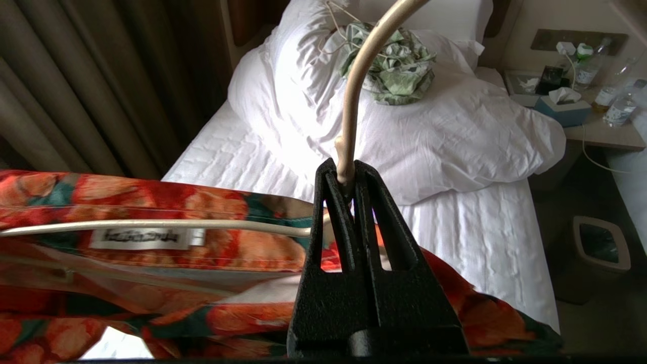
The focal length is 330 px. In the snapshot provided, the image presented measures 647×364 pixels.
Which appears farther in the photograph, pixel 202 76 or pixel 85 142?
pixel 202 76

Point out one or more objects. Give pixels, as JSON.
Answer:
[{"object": "hanger", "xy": [354, 86]}]

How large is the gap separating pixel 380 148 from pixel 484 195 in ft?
1.206

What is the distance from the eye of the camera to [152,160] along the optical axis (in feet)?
5.662

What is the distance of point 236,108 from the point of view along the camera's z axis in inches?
49.21

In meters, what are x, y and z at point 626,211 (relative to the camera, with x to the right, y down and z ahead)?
(1.194, 0.117, 1.265)

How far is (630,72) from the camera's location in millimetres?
1315

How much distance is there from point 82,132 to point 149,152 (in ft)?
1.129

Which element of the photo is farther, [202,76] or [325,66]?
[202,76]

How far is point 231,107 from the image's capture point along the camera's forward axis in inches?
52.63

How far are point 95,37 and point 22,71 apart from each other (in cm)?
32.5

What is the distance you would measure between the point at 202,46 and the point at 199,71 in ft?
0.457

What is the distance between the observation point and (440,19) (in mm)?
1221

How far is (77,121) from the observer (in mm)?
1366

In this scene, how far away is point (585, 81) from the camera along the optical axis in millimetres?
1455

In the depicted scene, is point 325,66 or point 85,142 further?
point 85,142

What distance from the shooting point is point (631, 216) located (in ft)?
4.012

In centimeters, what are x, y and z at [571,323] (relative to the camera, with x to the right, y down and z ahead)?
(99.0, 56.8, 127.7)
